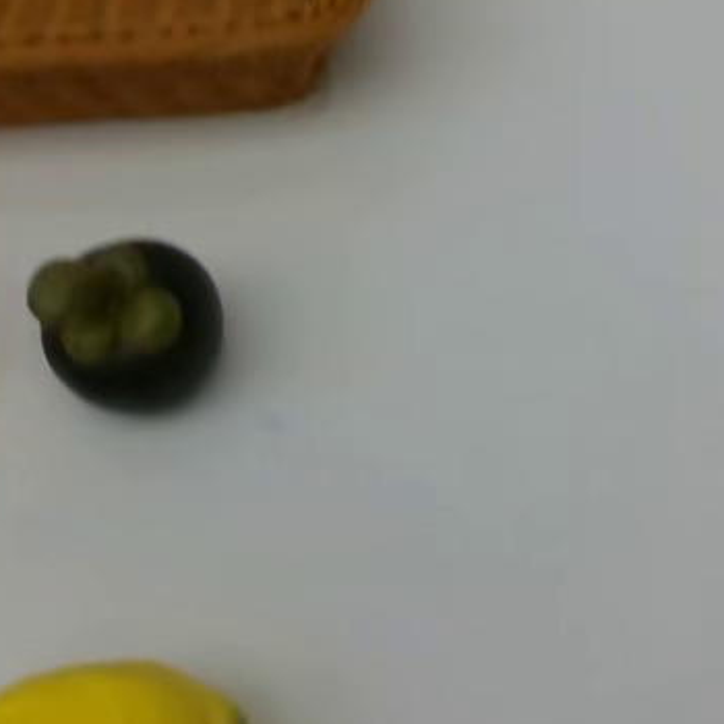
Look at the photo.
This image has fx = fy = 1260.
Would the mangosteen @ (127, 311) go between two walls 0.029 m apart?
No
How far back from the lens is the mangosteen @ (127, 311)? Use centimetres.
It's roughly 40.1 cm from the lens.
